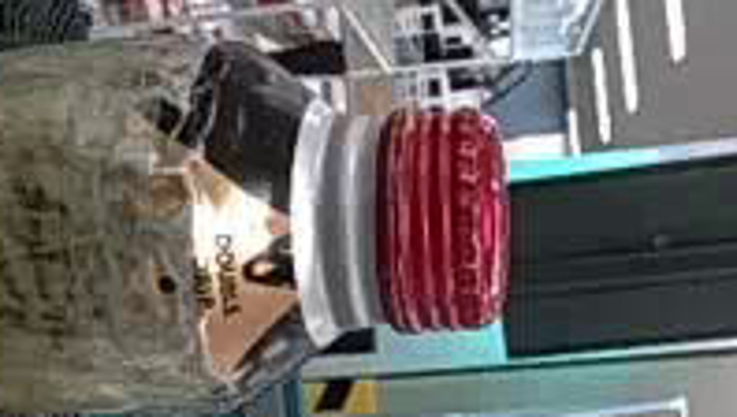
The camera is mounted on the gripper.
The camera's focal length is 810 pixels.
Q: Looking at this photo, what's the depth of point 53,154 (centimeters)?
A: Estimated at 12.4 cm.
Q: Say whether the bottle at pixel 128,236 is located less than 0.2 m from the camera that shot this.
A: yes
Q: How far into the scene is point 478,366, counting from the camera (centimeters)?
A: 224.4 cm or so.
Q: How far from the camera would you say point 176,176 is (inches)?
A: Maybe 4.7 in.
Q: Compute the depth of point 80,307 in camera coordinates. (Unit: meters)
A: It's 0.122 m away.
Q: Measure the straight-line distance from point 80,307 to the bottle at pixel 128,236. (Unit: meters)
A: ~0.014 m
